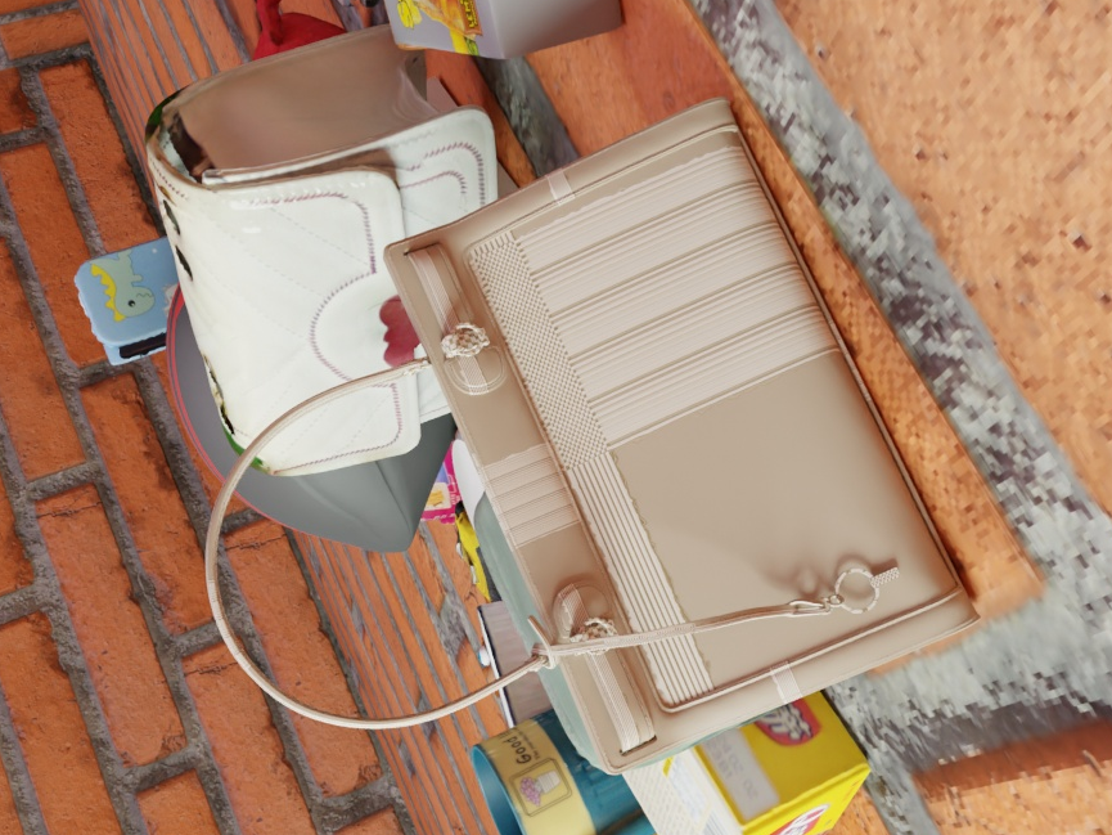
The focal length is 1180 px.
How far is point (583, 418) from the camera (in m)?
0.317
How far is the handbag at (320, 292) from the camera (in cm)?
55.5
